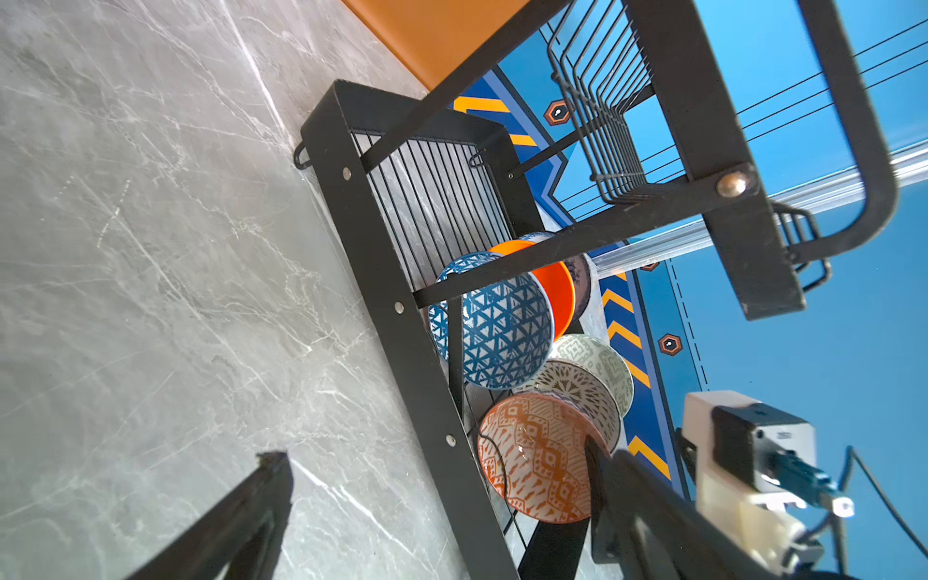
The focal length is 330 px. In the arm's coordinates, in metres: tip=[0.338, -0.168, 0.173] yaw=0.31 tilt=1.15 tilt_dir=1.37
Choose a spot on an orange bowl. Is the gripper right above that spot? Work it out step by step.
Orange bowl: pixel (556, 279)
Where the gripper would land: (246, 464)
Error right in the image: about 0.215 m
Error up in the image: about 0.155 m
Image right, in the arm's axes = (cos(yaw), sin(yaw)) = (cos(0.31), sin(0.31)) = (0.952, 0.305)
Image up, in the arm's axes = (-sin(yaw), cos(yaw)) = (-0.305, 0.952)
Move = error right * image right + error up * image up = 0.215 * (0.952, 0.305) + 0.155 * (-0.305, 0.952) = (0.157, 0.213) m
Goal = tip + move = (0.338, -0.168) + (0.157, 0.213) = (0.495, 0.045) m
Length of the move = sqrt(0.157^2 + 0.213^2) = 0.265 m
Lined up (within 0.02 m)? 0.265 >= 0.02, so no
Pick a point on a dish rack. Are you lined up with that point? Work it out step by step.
Dish rack: pixel (420, 172)
Where the gripper would land: (246, 464)
Error right in the image: about 0.114 m
Error up in the image: about 0.283 m
Image right, in the arm's axes = (cos(yaw), sin(yaw)) = (cos(0.31), sin(0.31)) = (0.952, 0.305)
Image up, in the arm's axes = (-sin(yaw), cos(yaw)) = (-0.305, 0.952)
Move = error right * image right + error up * image up = 0.114 * (0.952, 0.305) + 0.283 * (-0.305, 0.952) = (0.022, 0.304) m
Goal = tip + move = (0.338, -0.168) + (0.022, 0.304) = (0.360, 0.136) m
Length of the move = sqrt(0.022^2 + 0.304^2) = 0.305 m
Lined up (within 0.02 m)? 0.305 >= 0.02, so no
